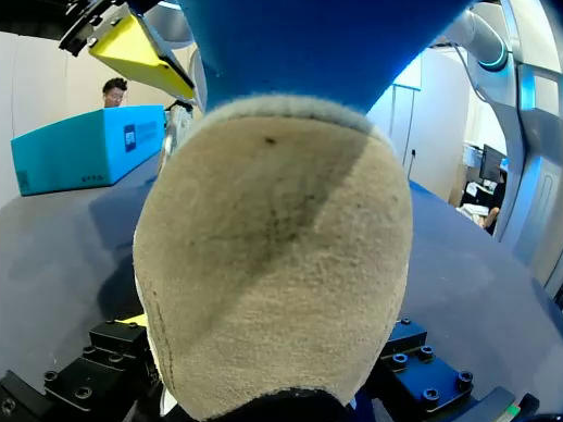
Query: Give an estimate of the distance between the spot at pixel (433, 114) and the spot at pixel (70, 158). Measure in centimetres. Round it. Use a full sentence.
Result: The segment joining the spot at pixel (433, 114) and the spot at pixel (70, 158) has a length of 288 centimeters.
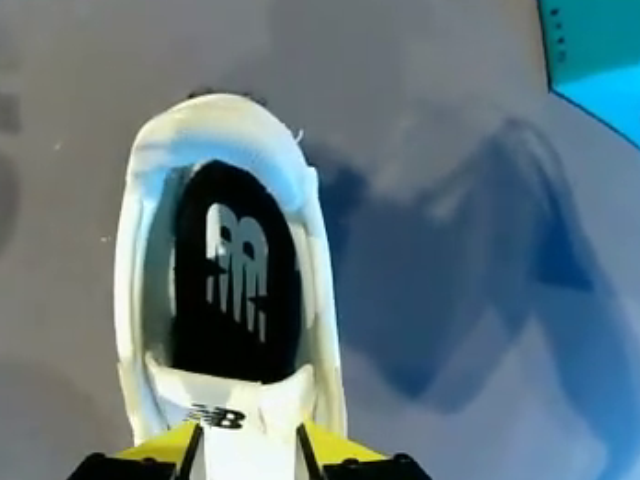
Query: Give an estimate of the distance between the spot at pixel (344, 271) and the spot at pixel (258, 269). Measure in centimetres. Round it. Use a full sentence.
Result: The segment joining the spot at pixel (344, 271) and the spot at pixel (258, 269) has a length of 7 centimeters.
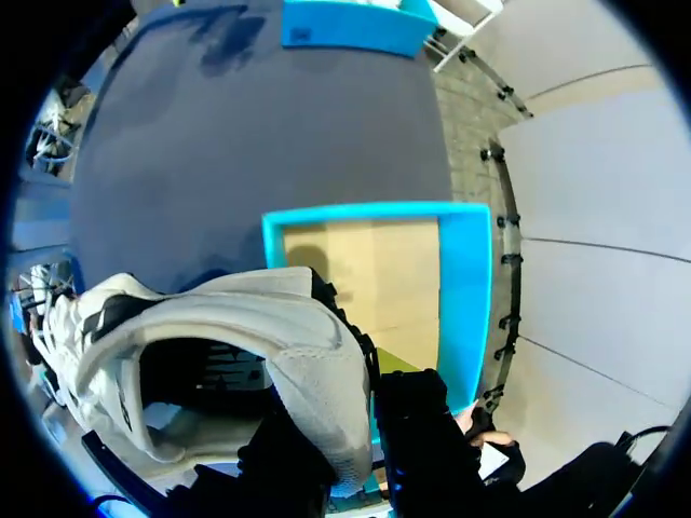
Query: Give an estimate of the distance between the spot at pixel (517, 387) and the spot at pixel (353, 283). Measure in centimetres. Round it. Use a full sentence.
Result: The segment joining the spot at pixel (517, 387) and the spot at pixel (353, 283) has a length of 214 centimeters.
